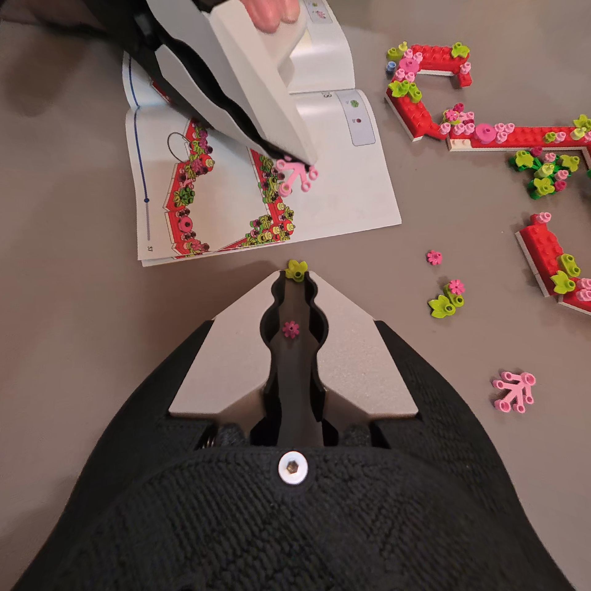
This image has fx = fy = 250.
### how far the point at <393, 84> from the point at <261, 175>
In millimetres, please.
127 mm

### closer to camera: the point at <261, 175> or the point at <371, 424>?
the point at <371, 424>

### Give me the range from the camera to the point at <565, 164>. In millimetres, please.
188 mm

### distance camera the point at <11, 177>
In millimetres, please.
158 mm

### Taking depth into account, what's the distance between the point at <561, 564> and the point at <11, 177>? In millimetres, please.
383 mm

### Please tell me the depth of the point at <393, 84> as seen from the camera. In millimetres, please.
189 mm

